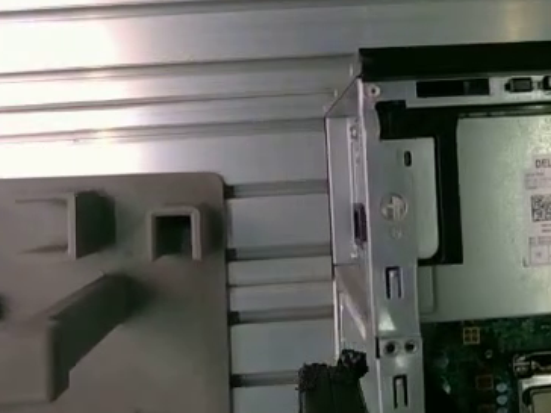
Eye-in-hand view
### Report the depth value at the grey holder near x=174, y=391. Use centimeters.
Roughly 38.2 centimeters.

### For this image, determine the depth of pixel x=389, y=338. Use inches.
Estimated at 8.4 inches.

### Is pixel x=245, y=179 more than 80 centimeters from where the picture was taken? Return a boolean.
false

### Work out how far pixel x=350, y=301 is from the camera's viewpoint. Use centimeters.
Around 29.3 centimeters.

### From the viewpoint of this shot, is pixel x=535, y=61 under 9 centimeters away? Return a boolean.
false

